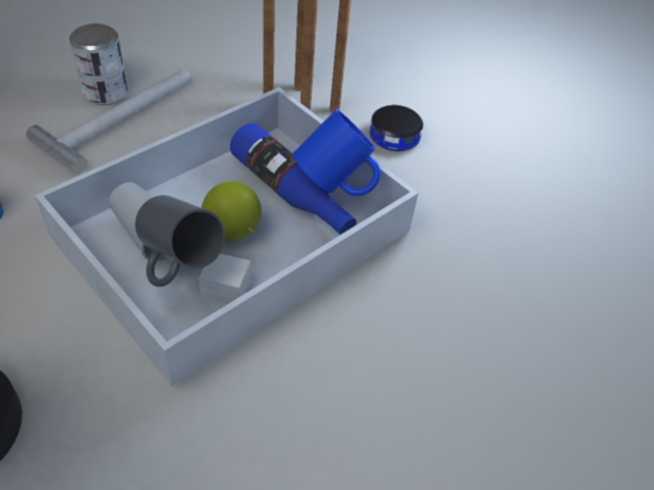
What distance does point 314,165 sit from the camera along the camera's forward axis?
2.915ft

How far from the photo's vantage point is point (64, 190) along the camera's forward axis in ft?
2.858

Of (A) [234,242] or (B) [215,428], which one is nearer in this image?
(B) [215,428]

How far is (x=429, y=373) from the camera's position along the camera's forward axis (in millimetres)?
807

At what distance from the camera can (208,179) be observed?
1.000 metres

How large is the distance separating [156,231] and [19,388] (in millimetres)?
233

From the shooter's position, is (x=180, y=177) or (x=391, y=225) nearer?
(x=391, y=225)

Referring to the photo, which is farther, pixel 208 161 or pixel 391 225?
pixel 208 161

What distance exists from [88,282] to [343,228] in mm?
338

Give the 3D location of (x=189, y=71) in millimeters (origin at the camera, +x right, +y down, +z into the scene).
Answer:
(-243, -306, 1184)

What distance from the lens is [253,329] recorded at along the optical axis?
822 millimetres

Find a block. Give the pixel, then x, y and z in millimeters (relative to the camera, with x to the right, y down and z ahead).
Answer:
(225, 279), at (-125, 42, 826)

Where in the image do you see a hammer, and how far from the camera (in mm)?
(101, 123), 1040 mm

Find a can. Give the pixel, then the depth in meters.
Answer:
(395, 128), 1.063 meters

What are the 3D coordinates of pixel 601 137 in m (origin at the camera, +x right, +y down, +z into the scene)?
(0.469, -0.184, 1.144)

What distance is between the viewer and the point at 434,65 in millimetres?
1254

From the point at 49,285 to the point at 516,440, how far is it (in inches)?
23.63

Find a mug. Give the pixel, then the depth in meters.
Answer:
[188,237], 0.846 meters

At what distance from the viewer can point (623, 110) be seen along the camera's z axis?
1.201m

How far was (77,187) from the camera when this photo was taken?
88.2 centimetres

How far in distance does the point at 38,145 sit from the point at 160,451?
53.7 cm
